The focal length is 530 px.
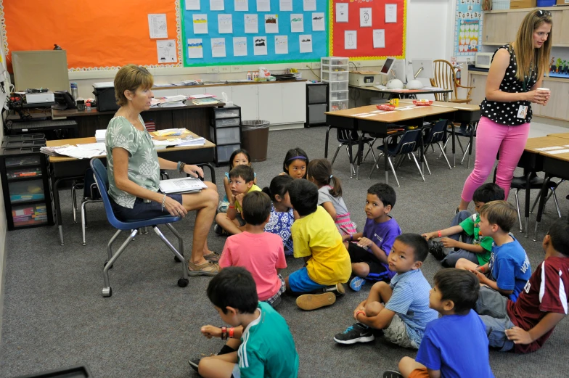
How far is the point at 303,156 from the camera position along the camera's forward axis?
3.93 meters

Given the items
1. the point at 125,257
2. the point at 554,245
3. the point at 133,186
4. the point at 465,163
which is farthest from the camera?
the point at 465,163

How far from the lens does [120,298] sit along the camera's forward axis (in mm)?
3146

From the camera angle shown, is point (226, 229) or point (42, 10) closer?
point (226, 229)

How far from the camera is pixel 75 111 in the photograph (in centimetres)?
572

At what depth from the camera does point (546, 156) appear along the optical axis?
378cm

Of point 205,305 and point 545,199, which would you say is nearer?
point 205,305

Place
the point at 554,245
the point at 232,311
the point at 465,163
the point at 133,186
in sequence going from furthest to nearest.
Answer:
the point at 465,163 > the point at 133,186 > the point at 554,245 > the point at 232,311

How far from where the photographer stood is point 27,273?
3.51m

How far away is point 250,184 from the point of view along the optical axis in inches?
141

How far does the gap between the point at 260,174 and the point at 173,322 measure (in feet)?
10.3

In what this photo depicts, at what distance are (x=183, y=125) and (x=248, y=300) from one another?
4.66 m

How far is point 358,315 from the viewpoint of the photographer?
256 centimetres

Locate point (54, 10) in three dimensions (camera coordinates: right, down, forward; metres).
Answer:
(-3.04, -2.36, 7.04)

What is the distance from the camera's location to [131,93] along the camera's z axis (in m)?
3.01

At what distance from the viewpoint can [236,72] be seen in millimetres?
8273

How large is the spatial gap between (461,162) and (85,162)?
4.37 m

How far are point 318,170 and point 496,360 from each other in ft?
5.38

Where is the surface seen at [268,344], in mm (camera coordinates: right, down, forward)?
(-60, 568, 1951)

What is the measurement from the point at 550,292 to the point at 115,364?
6.51ft

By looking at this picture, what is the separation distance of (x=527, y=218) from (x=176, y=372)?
2840mm

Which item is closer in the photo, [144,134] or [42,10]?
[144,134]

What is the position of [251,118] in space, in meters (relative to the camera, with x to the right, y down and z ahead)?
(-0.50, -1.06, 8.06)
